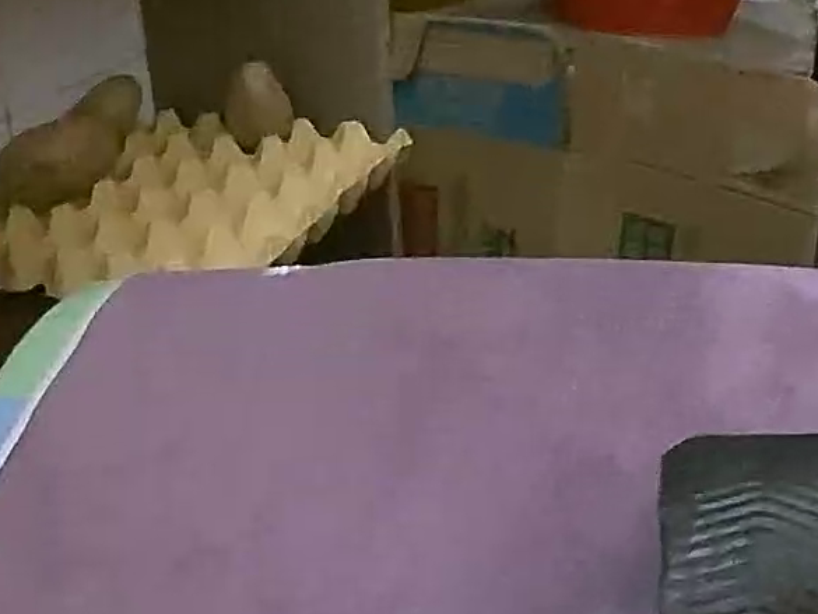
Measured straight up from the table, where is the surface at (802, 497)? 1.8 in
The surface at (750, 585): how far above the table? 1.5 in
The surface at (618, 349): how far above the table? 0.0 in
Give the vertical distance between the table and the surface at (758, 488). 1.8 in
